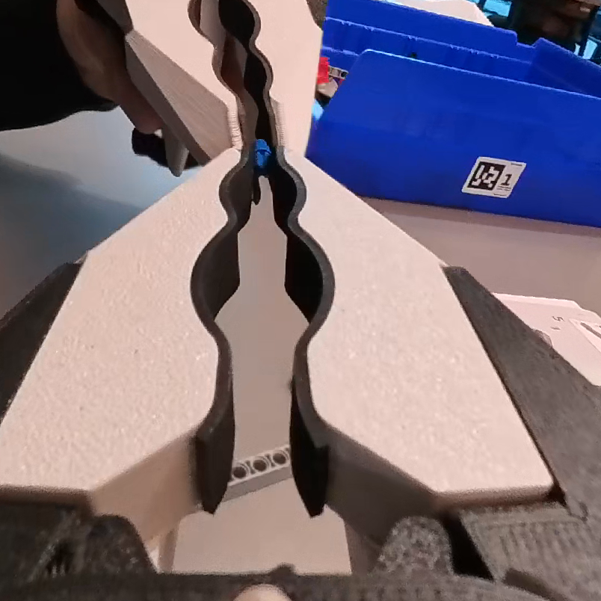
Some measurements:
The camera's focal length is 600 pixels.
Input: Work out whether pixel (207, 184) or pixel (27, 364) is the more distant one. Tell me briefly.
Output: Probably pixel (207, 184).
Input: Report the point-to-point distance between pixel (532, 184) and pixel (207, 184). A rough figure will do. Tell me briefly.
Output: Just about 39cm.
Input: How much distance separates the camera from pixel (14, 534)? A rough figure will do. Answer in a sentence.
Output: I'd estimate 6cm.
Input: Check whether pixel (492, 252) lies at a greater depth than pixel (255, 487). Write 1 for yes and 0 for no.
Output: 1
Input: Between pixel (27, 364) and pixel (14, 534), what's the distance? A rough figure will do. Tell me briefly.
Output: About 2cm, straight-line.
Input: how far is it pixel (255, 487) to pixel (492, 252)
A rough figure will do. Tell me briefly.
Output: Roughly 26cm in a straight line.
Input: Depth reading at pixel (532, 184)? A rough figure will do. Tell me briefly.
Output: 44cm from the camera.
